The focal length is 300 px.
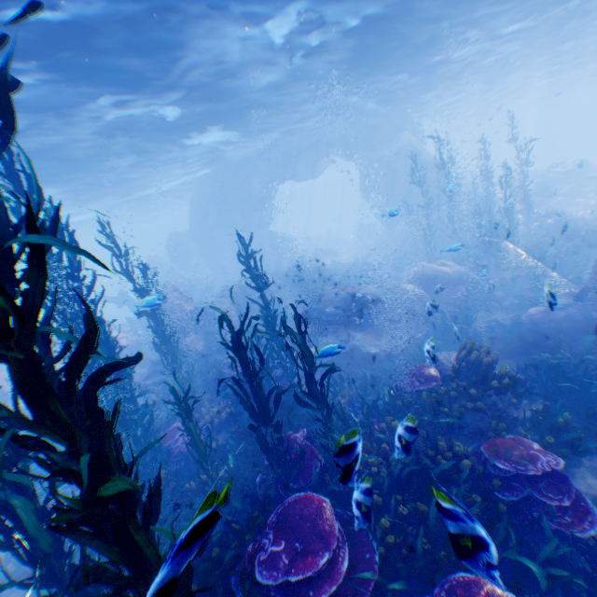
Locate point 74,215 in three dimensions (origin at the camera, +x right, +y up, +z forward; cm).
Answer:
(-2373, 883, 3158)

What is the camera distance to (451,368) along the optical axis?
7523 mm

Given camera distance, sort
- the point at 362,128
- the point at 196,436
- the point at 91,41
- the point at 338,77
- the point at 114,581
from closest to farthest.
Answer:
the point at 114,581 → the point at 196,436 → the point at 91,41 → the point at 338,77 → the point at 362,128

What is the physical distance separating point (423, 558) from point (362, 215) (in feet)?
210

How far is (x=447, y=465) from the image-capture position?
555 cm

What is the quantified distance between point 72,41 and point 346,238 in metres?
38.9

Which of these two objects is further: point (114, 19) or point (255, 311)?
point (255, 311)

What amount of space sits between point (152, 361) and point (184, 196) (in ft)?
103

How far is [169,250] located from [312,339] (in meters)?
25.0

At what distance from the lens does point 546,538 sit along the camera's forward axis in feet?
14.8

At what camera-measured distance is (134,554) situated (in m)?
2.17

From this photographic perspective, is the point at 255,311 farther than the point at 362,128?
No

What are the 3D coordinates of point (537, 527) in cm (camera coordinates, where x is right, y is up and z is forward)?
(375, -359, 468)

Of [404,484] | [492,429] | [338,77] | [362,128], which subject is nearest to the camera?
[404,484]

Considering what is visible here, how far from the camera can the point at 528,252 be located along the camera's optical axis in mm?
15969

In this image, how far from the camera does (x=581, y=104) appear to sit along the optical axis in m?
71.9

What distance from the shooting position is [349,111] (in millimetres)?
23578

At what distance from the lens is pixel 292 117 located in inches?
827

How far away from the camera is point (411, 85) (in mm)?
21703

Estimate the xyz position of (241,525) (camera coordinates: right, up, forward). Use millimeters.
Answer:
(-1034, -4093, 5379)

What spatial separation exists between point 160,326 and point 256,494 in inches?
241

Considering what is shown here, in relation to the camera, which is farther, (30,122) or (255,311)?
(255,311)

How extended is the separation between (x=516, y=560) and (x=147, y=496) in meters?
5.14
